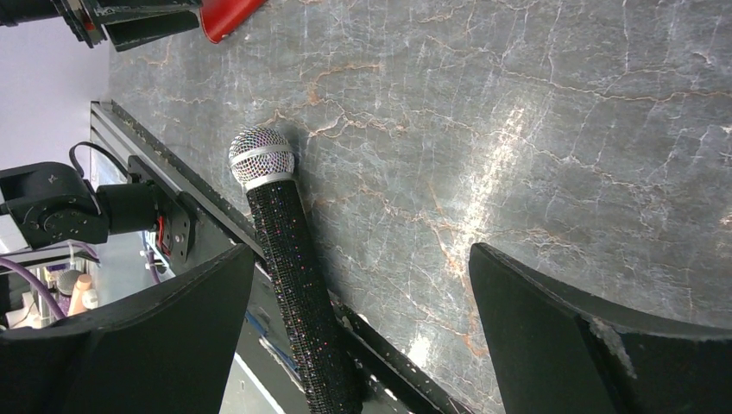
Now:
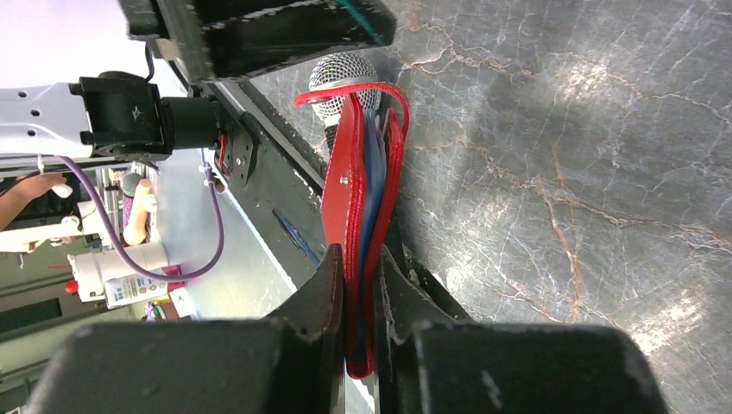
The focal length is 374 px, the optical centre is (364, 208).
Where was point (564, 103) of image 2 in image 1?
[430, 147]
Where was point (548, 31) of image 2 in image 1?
[408, 95]
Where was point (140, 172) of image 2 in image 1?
[79, 267]
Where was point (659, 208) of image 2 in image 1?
[509, 219]
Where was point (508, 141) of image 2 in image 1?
[397, 184]
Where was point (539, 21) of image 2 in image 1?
[401, 88]
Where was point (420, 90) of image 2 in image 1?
[325, 152]
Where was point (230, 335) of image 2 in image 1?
on the gripper
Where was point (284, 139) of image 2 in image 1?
[220, 212]
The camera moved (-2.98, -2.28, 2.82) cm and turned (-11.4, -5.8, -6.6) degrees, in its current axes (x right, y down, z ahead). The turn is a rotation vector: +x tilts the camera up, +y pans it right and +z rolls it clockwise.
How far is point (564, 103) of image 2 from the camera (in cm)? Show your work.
Match in image 1: (430, 147)
Lens distortion: small
With the camera's turn undone = (430, 147) rotated by (11.4, 5.8, 6.6) degrees = (486, 76)
Disparity in x = 486 - 564 = -78 px
Pixels from centre = 486 - 364 = 122 px
Depth = (focal length * move right - pixels from centre * move ahead) / disparity = (374 * (-2.98) - 122 * 2.82) / (-78) = (-1114.52 - 344.04) / (-78) = -1458.56 / (-78) = 18.7 cm
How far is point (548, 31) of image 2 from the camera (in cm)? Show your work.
Match in image 1: (408, 95)
Lens distortion: small
With the camera's turn undone = (408, 95) rotated by (11.4, 5.8, 6.6) degrees = (471, 13)
Disparity in x = 471 - 548 = -77 px
Pixels from centre = 471 - 364 = 107 px
Depth = (focal length * move right - pixels from centre * move ahead) / disparity = (374 * (-2.98) - 107 * 2.82) / (-77) = (-1114.52 - 301.74) / (-77) = -1416.26 / (-77) = 18.4 cm
